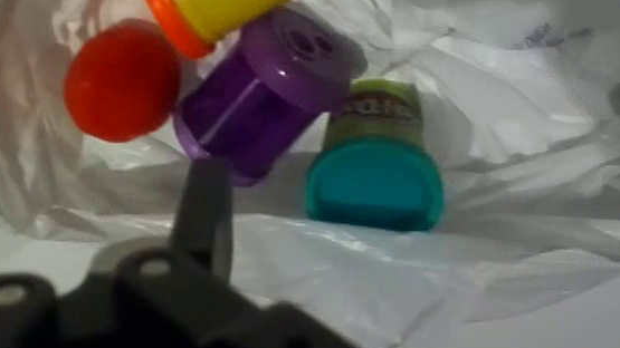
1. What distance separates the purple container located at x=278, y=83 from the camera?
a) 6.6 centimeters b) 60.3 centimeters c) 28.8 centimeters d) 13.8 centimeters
c)
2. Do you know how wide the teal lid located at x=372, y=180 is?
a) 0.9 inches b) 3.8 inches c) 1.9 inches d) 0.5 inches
c)
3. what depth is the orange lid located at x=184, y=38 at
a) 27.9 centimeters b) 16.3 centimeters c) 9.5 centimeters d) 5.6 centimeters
a)
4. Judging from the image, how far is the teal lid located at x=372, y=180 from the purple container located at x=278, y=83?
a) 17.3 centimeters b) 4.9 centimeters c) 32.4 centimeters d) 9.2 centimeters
b)
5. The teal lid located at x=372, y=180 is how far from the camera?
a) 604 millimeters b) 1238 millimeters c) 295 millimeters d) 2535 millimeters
c)
